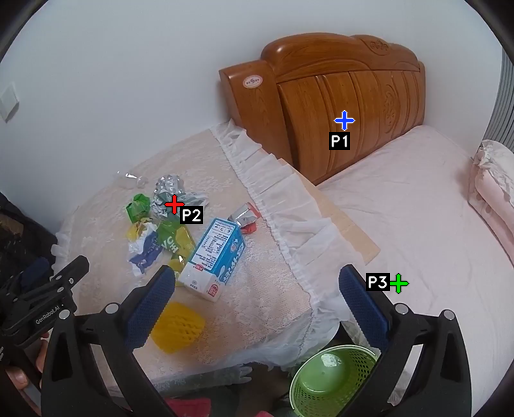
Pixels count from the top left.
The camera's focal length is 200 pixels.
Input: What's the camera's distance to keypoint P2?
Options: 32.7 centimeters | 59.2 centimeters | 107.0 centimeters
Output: 32.7 centimeters
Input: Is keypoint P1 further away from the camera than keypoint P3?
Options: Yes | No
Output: Yes
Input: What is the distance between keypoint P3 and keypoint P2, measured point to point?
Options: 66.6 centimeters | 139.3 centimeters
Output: 66.6 centimeters
